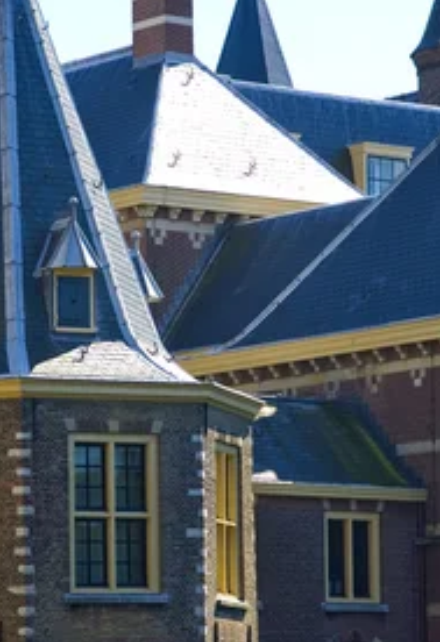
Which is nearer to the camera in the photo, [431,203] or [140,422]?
[140,422]

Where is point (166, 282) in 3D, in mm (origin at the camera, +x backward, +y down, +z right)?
(-63020, -728, -1015)

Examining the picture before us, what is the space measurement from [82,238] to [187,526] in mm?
4388

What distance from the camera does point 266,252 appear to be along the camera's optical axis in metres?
62.6

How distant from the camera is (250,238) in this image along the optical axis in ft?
209

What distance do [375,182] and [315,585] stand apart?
1757cm

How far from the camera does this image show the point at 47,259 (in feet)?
156

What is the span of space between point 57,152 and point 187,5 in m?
18.9

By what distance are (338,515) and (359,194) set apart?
14.7 m

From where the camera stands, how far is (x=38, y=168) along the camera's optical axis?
48.5m

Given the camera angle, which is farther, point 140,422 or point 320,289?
point 320,289

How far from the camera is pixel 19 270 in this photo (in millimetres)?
47394

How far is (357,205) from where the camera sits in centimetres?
6121

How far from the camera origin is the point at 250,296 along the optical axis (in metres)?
61.4

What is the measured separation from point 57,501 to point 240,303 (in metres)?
15.7

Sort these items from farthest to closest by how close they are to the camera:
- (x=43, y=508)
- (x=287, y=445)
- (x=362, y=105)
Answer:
(x=362, y=105), (x=287, y=445), (x=43, y=508)

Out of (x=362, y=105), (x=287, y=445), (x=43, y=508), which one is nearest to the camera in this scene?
(x=43, y=508)

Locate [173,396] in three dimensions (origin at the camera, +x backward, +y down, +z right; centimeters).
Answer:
(-4696, 107, -66)

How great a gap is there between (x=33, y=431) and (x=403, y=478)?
10.8m

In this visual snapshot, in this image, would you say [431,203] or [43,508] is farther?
[431,203]

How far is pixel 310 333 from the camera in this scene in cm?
5845

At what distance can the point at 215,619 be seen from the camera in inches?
1878

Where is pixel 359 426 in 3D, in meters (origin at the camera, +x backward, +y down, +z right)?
(-56.04, 1.78, 2.35)
